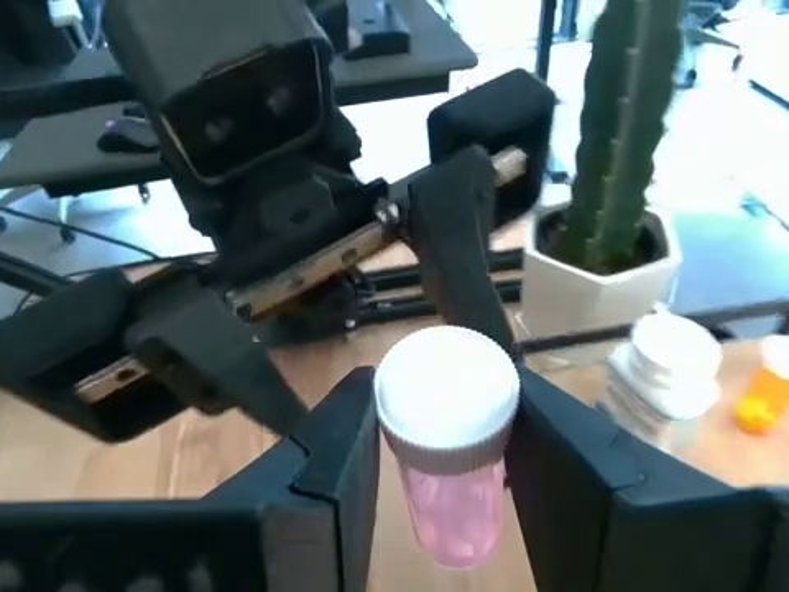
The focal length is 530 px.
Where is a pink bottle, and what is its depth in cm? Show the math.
Location: (447, 444)
Edge pixels: (385, 437), (503, 454)
Size in the image = sqrt((503 - 385)^2 + (454 - 437)^2) = 119 px
Actual size ≈ 2.0 cm
Depth = focal length * actual size / size in the image = 530 * 2.0 / 119 = 8.9 cm
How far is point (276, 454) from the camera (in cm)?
6.8
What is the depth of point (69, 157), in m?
0.850
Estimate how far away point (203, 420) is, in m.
0.532
